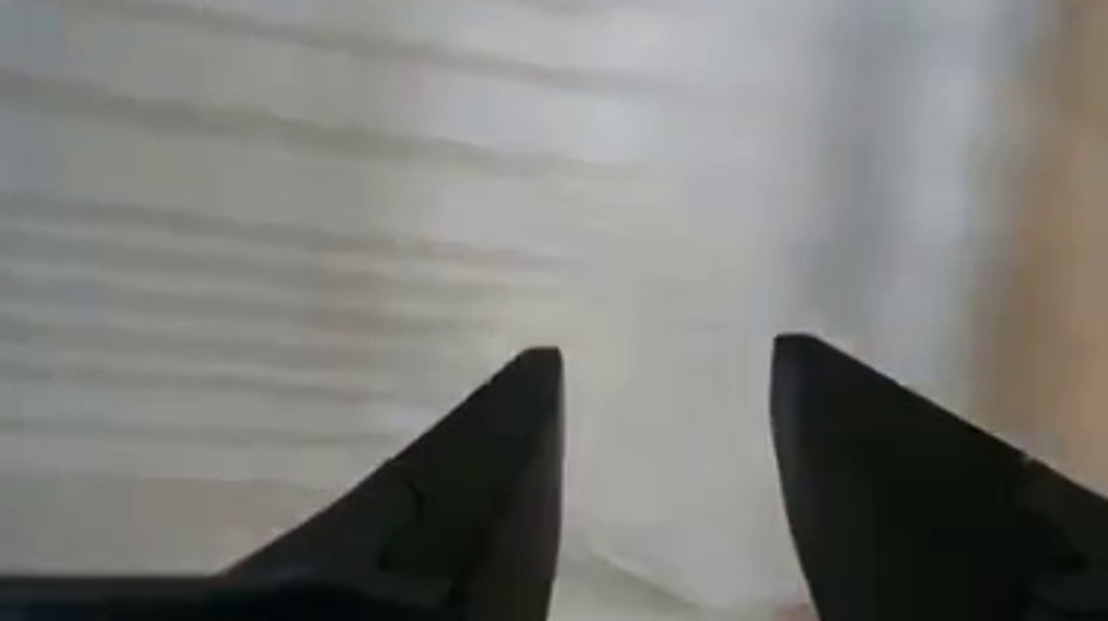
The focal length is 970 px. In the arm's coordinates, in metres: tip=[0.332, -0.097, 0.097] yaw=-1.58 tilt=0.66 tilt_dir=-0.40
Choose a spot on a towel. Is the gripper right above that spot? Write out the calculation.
Towel: at (231, 61)
Spot straight below the gripper: (500, 424)
Error right in the picture ≈ -0.062 m
Error up in the picture ≈ 0.076 m
Picture right, in the arm's axes = (cos(yaw), sin(yaw)) = (cos(-1.58), sin(-1.58)) = (-0.009, -1.000)
Picture up, in the arm's axes = (-sin(yaw), cos(yaw)) = (1.000, -0.009)
Move = error right × picture right + error up × picture up = -0.062 × (-0.009, -1.000) + 0.076 × (1.000, -0.009) = (0.077, 0.061) m
Goal = tip + move = (0.332, -0.097) + (0.077, 0.061) = (0.409, -0.036) m
Length of the move = √(0.077² + 0.061²) = 0.098 m
Lined up (within 0.02 m)? 0.098 ≥ 0.02, so no
